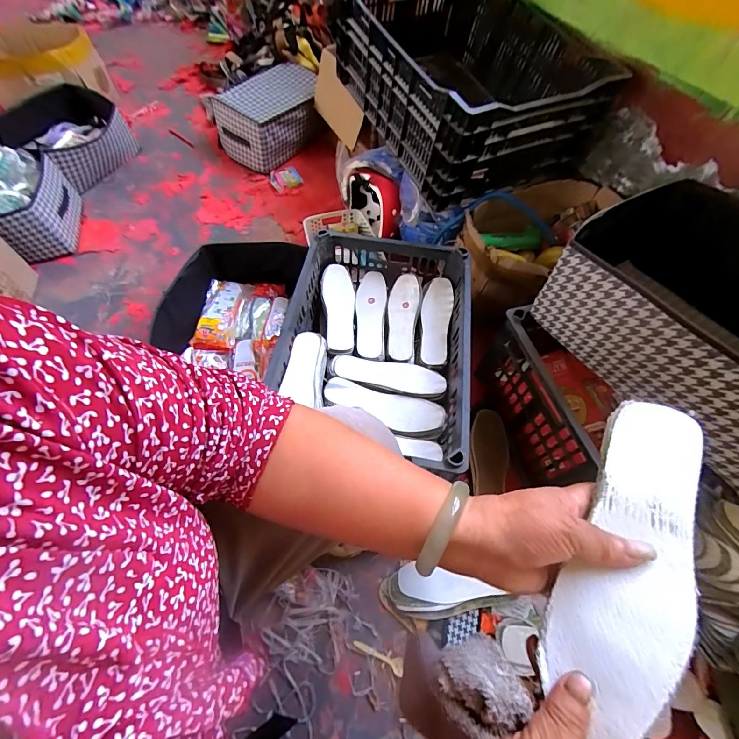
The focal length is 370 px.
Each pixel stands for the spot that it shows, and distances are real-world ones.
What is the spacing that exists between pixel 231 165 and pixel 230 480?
5.109 ft

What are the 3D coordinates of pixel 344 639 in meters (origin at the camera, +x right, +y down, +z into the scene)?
(-0.048, 0.484, 0.689)

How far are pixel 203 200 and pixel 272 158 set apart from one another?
323 mm

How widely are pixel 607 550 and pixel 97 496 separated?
321 mm

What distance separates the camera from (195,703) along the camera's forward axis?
0.754 ft

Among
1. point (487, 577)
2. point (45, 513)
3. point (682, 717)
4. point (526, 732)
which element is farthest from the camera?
point (682, 717)

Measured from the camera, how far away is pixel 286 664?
0.660m

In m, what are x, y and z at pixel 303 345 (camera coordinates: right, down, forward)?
(-0.132, -0.050, 0.718)

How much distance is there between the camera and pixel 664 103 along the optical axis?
76.5 cm

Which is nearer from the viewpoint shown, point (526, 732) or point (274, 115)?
point (526, 732)

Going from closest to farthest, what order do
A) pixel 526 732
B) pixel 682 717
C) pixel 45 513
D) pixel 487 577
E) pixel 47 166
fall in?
pixel 45 513
pixel 526 732
pixel 487 577
pixel 682 717
pixel 47 166

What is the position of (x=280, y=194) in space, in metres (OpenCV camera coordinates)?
(-0.337, -0.656, 1.321)

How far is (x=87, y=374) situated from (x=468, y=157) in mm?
784

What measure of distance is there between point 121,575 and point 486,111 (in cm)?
81.5

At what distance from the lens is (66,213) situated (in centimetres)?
115.8

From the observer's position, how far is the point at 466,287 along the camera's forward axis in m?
0.754

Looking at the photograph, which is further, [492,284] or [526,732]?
[492,284]

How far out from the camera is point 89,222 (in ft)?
4.053

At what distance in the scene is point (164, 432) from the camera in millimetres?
229

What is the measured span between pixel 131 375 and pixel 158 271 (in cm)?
113.7

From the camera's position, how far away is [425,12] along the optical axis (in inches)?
38.22

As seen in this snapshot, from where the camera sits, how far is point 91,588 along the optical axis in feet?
0.614

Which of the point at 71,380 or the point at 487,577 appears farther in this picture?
the point at 487,577
